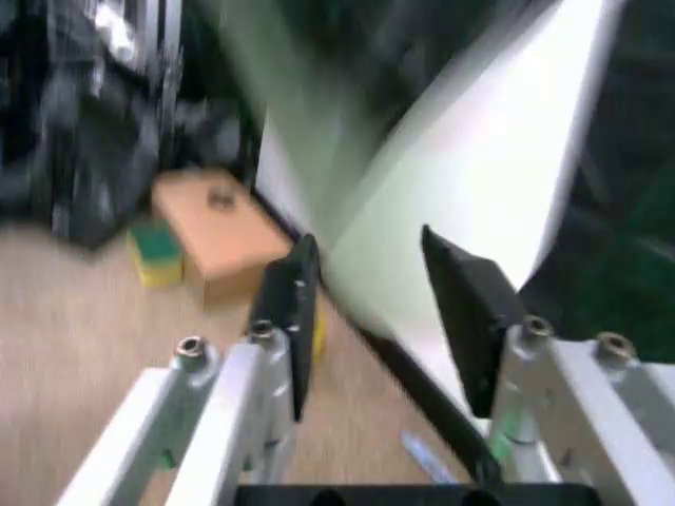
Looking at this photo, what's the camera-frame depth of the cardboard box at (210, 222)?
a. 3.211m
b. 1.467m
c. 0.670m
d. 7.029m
c.
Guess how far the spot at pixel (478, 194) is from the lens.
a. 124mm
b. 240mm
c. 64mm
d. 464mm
d.
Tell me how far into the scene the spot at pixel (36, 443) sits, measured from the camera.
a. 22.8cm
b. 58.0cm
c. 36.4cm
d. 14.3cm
c.
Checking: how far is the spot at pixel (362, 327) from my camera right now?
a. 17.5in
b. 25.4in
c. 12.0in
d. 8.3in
b.
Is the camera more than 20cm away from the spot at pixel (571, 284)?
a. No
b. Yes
b.
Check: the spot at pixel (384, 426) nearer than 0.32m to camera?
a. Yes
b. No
b.
